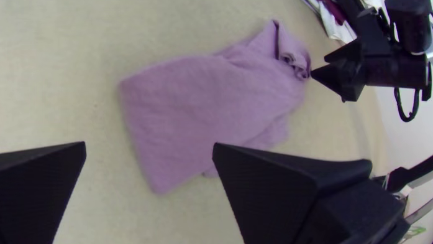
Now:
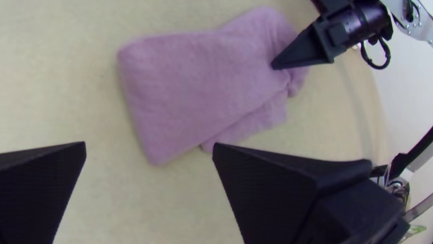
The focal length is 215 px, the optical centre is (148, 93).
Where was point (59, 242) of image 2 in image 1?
out of view
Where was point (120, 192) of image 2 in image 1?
[117, 220]
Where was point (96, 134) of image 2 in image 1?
[91, 165]
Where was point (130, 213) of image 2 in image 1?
[127, 241]
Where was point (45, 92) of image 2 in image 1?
[38, 121]
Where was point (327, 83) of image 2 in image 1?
[328, 97]
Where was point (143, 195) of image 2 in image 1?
[139, 224]
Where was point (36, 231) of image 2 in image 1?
on the gripper
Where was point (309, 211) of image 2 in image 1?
on the gripper
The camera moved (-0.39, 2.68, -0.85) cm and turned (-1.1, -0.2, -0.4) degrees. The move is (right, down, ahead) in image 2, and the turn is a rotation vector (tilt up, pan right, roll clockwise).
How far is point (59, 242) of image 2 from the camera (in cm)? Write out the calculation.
In image 1: out of view, so can't triangulate
Depth by eye ≈ 17.5 cm
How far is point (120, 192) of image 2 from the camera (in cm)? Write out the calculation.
In image 1: (117, 220)
Lens distortion: too large to triangulate
Depth by eye ≈ 20.7 cm
